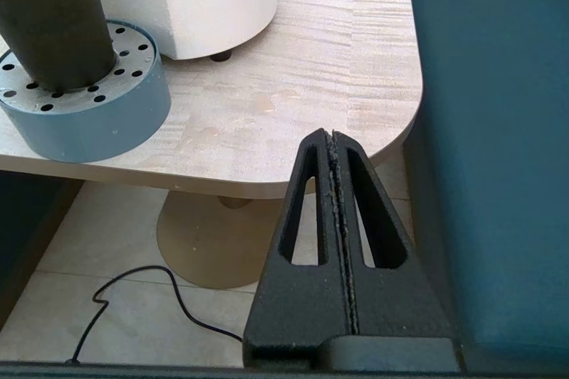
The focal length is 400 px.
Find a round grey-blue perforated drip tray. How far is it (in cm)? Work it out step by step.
Pixel: (81, 125)
Edges: (10, 119), (163, 73)
Apparent size = sqrt((163 - 10)^2 + (119 - 73)^2) = 160 px
Real size ≈ 11.0 cm
Distance from the camera = focal length * real size / apparent size = 400 * 11.0 / 160 = 27.5 cm
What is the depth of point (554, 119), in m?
0.72
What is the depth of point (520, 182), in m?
0.63
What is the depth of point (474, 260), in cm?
56.1
